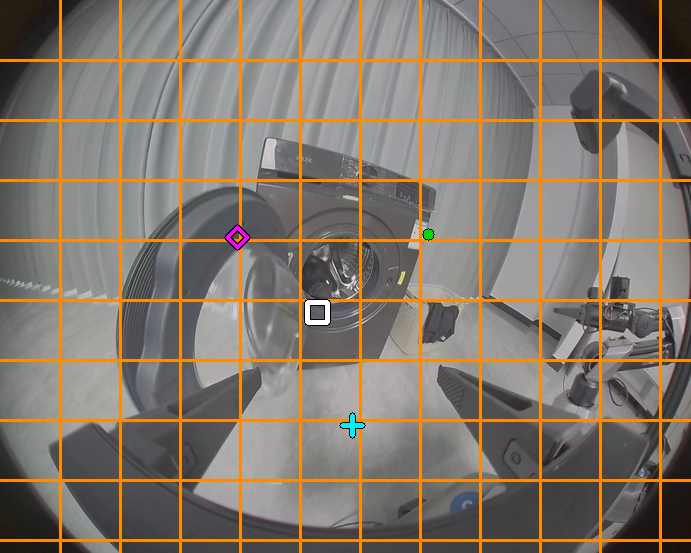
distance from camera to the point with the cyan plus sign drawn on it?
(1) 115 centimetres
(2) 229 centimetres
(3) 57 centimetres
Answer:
3
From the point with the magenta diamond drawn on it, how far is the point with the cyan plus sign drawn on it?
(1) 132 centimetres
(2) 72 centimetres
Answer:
2
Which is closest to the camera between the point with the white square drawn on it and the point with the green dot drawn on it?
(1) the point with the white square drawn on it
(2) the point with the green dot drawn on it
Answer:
1
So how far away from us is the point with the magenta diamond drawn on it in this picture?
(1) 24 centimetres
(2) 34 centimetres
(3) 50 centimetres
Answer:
1
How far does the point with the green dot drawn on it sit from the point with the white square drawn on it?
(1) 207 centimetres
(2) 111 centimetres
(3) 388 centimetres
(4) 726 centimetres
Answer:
2
